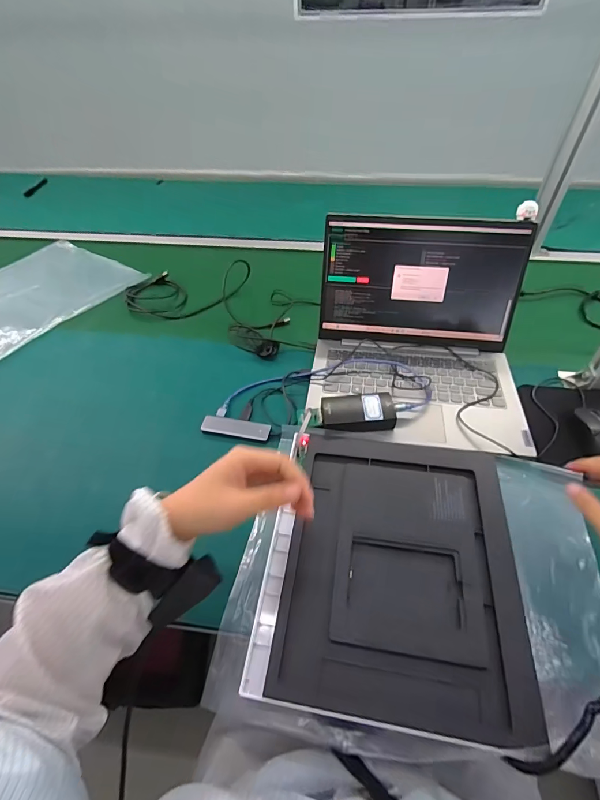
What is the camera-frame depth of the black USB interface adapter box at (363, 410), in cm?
55.0
